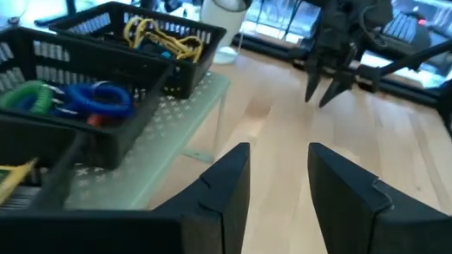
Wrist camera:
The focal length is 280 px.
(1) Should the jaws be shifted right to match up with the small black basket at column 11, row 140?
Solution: no
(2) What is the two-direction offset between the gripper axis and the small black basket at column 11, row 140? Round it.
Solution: left 17 cm; down 3 cm
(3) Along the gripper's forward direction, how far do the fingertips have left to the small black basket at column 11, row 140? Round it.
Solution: roughly 7 cm
